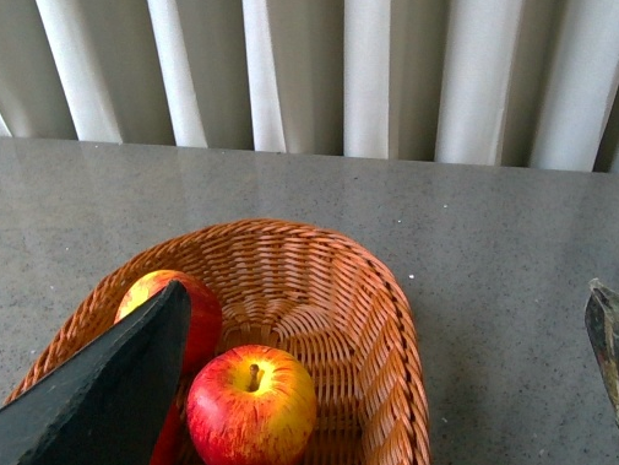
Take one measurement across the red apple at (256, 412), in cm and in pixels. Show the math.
Actual size ≈ 7.0 cm
Opposite edges: (186, 412), (315, 412)
Size in the image = 315 - 186 = 129 px
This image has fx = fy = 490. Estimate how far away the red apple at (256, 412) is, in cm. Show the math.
Distance = focal length · actual size / size in the image = 490 · 7.0 / 129 = 26.6 cm
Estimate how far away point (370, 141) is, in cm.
67.6
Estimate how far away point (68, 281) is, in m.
0.473
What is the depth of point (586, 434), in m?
0.334
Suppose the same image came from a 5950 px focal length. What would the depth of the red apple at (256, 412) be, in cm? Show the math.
Distance = focal length · actual size / size in the image = 5950 · 7.0 / 129 = 322.9 cm
